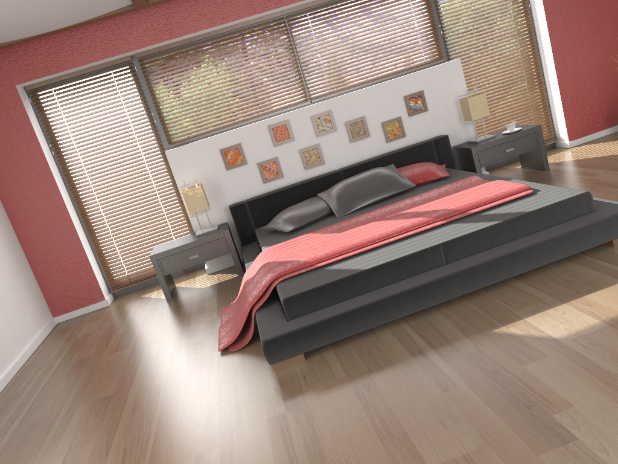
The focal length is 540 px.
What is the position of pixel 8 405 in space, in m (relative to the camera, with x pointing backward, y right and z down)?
(-3.41, -1.91, 1.11)

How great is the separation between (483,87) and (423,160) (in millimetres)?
1169

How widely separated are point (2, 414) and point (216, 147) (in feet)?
8.77

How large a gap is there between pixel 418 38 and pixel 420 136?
0.98 m

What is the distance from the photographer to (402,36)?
5301 millimetres

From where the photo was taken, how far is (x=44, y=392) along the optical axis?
11.3 ft

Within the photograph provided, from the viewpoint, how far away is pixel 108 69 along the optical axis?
4.86 m

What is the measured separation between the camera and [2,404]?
347 centimetres

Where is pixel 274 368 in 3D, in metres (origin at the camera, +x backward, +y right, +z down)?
(-2.80, -0.18, 0.71)

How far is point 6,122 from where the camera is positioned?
15.2 feet

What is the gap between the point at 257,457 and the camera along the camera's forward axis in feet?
6.93

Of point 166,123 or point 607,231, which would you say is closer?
point 607,231

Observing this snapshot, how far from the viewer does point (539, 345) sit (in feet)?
7.42

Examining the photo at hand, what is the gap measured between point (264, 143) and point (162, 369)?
2.41 meters

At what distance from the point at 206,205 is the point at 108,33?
171 centimetres

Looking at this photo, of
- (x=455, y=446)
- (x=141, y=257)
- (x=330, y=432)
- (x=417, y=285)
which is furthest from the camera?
(x=141, y=257)

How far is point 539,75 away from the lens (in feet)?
18.2

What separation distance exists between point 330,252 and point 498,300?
1.00 m

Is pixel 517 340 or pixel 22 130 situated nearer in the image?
pixel 517 340

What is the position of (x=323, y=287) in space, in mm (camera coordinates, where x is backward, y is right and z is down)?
(-2858, 79, 298)

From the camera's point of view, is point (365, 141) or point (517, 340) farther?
point (365, 141)

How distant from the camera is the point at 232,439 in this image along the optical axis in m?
2.28

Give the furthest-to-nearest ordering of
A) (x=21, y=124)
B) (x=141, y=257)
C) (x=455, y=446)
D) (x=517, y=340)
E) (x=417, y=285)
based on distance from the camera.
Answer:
(x=141, y=257) → (x=21, y=124) → (x=417, y=285) → (x=517, y=340) → (x=455, y=446)
